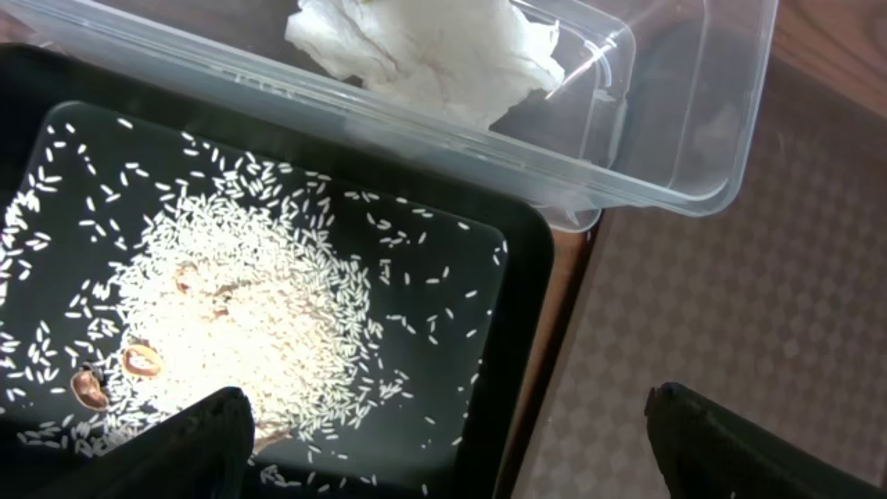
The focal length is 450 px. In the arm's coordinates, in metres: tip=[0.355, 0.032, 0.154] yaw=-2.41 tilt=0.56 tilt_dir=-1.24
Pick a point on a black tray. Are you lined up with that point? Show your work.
Black tray: pixel (47, 81)
Going straight down, the gripper lands at: (375, 325)
Gap right in the image: about -0.154 m
Gap up in the image: about 0.116 m
Image right, in the arm's axes = (cos(yaw), sin(yaw)) = (cos(-2.41), sin(-2.41)) = (-0.744, -0.668)
Image up, in the arm's axes = (-sin(yaw), cos(yaw)) = (0.668, -0.744)
Move = gap right * image right + gap up * image up = -0.154 * (-0.744, -0.668) + 0.116 * (0.668, -0.744) = (0.192, 0.017) m
Target = tip + move = (0.355, 0.032) + (0.192, 0.017) = (0.547, 0.049) m
Length of the move = sqrt(0.192^2 + 0.017^2) = 0.193 m
Lined up (within 0.02 m)? 0.193 >= 0.02, so no
